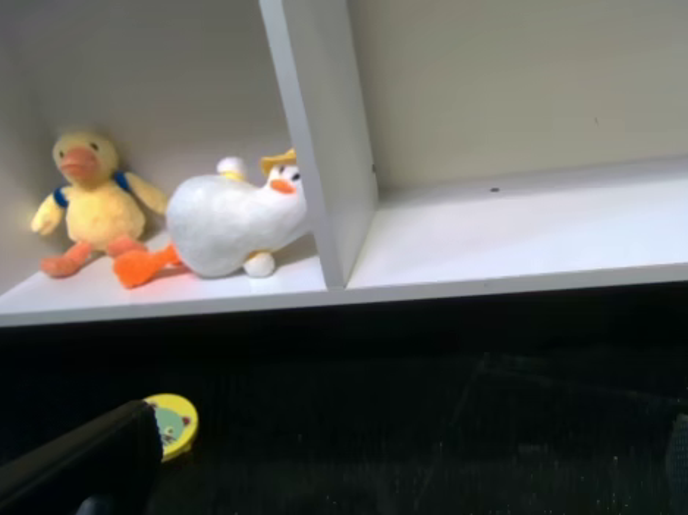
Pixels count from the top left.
<question>Tell me how far the end effector's fingertips are from the white duck plush.</question>
<answer>Approximately 0.274 m</answer>
<question>The yellow plush duck at pixel (x=104, y=214) right of the gripper? Answer yes or no.</question>
<answer>No</answer>
<question>What is the projected distance from the fingertips to the yellow plush duck at pixel (x=104, y=214) along the approach direction?</question>
<answer>Approximately 0.320 m</answer>
